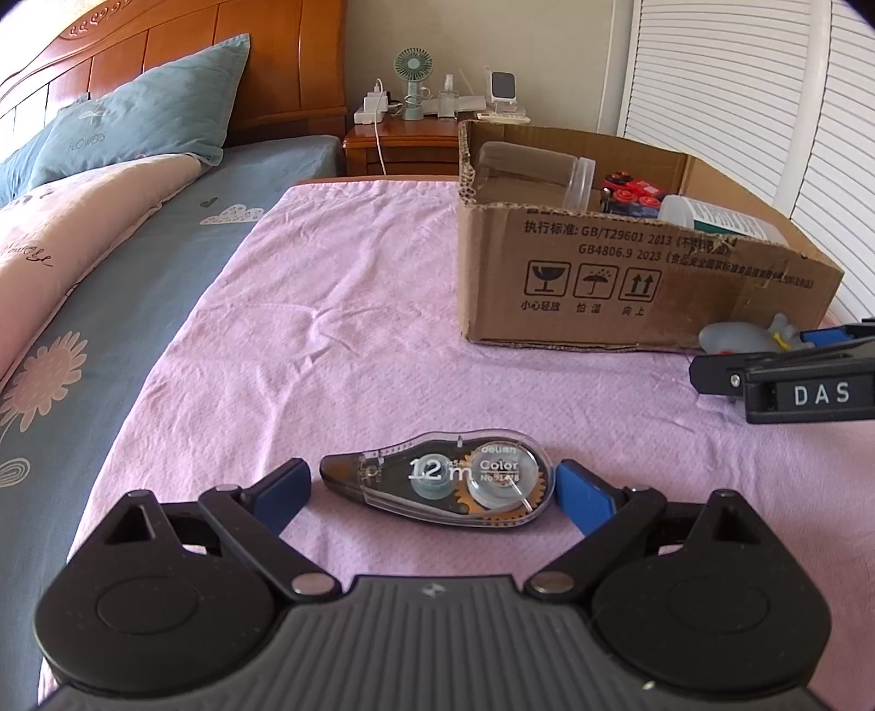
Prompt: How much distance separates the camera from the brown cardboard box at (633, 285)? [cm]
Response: Roughly 17.8 centimeters from the viewpoint.

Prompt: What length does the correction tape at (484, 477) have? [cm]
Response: Probably 8.2 centimeters.

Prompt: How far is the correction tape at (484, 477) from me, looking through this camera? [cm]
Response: Somewhere near 13.2 centimeters.

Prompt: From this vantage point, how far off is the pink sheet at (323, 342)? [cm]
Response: The depth is 21.1 centimeters.

